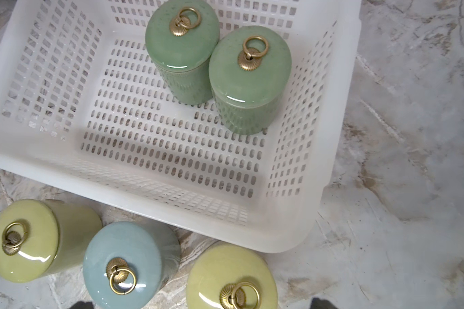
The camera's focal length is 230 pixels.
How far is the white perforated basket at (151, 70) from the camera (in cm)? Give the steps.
Physical size ~ 35.3 cm
Opposite edges: (5, 29), (341, 125)
Apparent size = sqrt((341 - 5)**2 + (125 - 29)**2) = 349 px
Depth = focal length * physical size / apparent size = 230 * 35.3 / 349 = 23.3 cm
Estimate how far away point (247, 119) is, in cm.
24.9
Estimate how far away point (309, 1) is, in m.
0.240
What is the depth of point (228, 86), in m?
0.217
